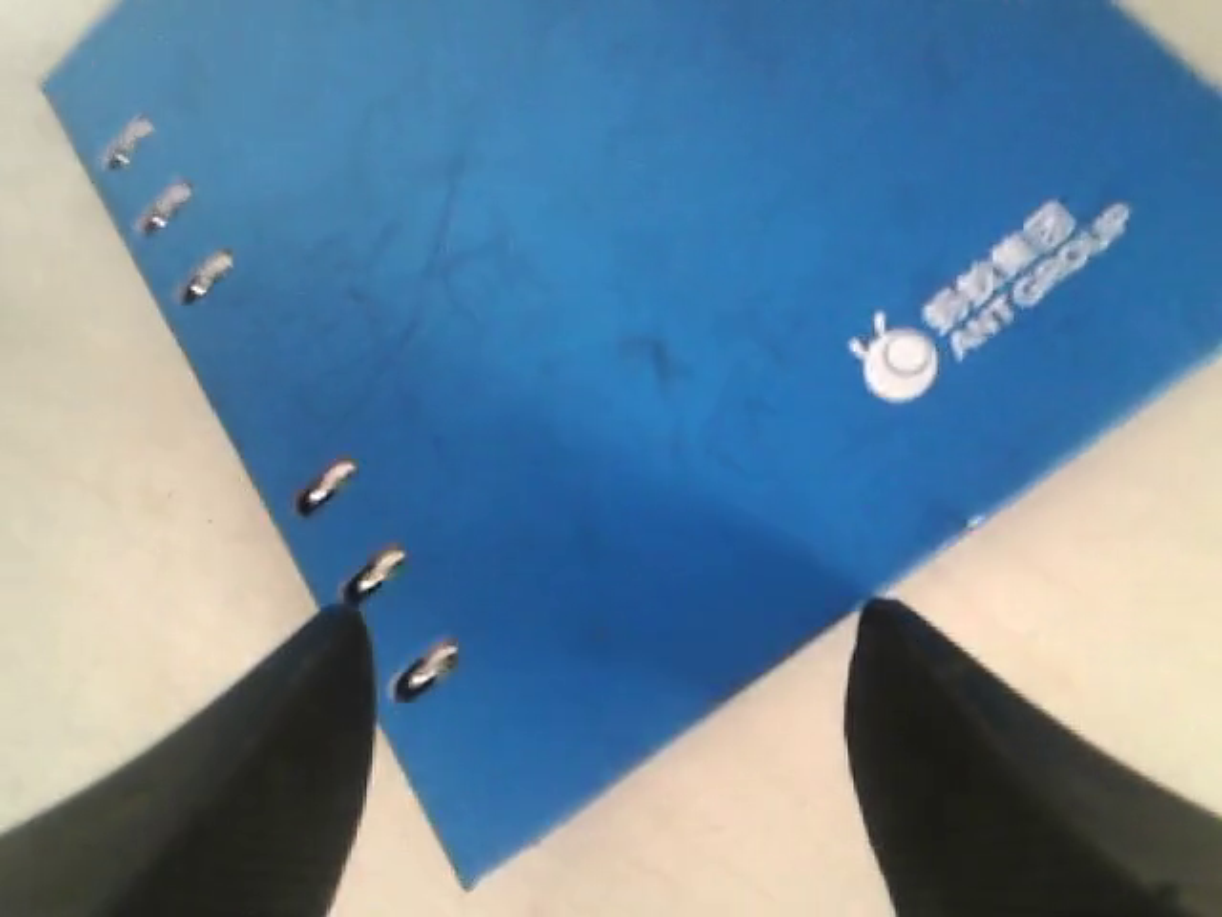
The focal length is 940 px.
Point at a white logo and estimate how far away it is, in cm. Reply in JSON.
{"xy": [896, 362], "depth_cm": 13.1}
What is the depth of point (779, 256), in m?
0.139
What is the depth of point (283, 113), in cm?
18.6
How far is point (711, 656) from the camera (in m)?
0.137
